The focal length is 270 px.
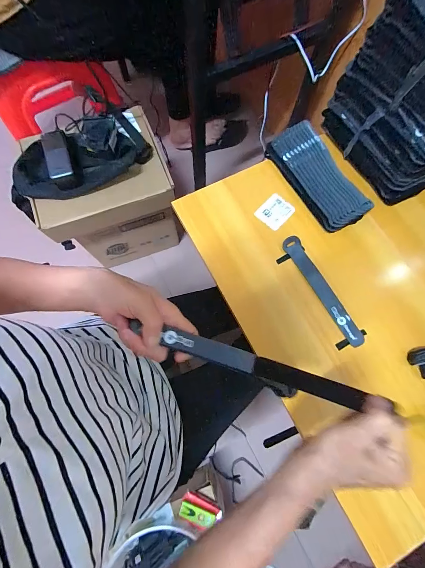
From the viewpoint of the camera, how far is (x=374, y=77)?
396 mm

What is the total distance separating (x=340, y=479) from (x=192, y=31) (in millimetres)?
940

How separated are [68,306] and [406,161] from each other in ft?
1.721

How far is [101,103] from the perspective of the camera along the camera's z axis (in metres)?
0.690

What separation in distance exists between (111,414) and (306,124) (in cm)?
53.8

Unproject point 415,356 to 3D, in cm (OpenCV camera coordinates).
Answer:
(30.1, 10.8, 39.7)

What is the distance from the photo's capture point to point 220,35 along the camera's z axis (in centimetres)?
69.1

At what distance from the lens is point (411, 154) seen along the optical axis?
0.402 m

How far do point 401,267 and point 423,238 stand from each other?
72 mm

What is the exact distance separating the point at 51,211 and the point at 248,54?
685mm

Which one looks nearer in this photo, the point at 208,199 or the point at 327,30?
the point at 208,199

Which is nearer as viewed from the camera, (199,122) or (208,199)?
(208,199)

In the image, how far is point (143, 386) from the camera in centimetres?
39.5

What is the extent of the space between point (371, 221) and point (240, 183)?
243 millimetres

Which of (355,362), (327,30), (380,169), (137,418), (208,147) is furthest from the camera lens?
(208,147)

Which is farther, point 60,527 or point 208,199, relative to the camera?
point 208,199

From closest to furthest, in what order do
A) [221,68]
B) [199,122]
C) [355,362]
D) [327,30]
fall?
[355,362]
[327,30]
[221,68]
[199,122]

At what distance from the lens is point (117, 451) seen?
25.0cm

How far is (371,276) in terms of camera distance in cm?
45.7

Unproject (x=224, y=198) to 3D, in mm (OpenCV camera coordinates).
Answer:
(21, -152, 477)

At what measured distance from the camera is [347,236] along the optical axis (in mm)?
467

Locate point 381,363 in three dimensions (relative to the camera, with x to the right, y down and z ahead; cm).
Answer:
(25.6, 12.0, 40.5)

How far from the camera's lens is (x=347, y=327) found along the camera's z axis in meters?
0.418
